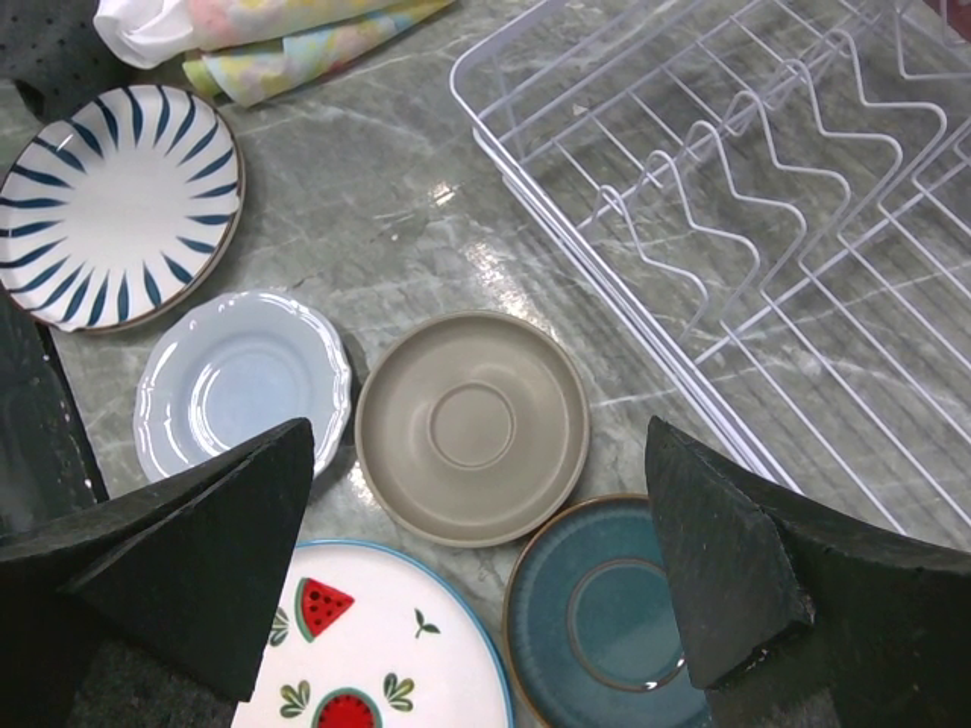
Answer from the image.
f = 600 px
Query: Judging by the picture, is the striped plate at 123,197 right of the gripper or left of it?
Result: left
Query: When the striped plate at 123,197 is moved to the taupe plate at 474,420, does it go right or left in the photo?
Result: right
